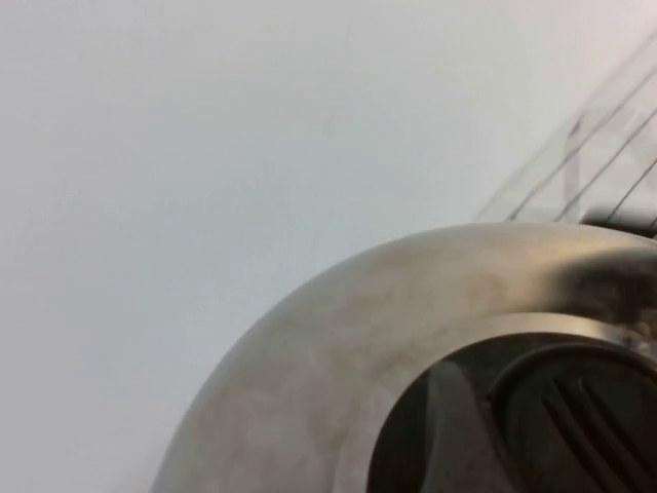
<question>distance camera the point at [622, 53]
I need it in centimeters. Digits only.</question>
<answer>74</answer>
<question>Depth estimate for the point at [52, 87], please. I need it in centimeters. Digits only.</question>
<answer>38</answer>
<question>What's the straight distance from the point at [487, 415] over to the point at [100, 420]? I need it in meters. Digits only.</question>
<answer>0.39</answer>
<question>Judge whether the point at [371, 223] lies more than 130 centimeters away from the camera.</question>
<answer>nope</answer>
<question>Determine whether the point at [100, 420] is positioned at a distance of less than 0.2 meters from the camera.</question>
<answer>nope</answer>
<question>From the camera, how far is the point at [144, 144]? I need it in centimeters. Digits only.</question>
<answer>42</answer>
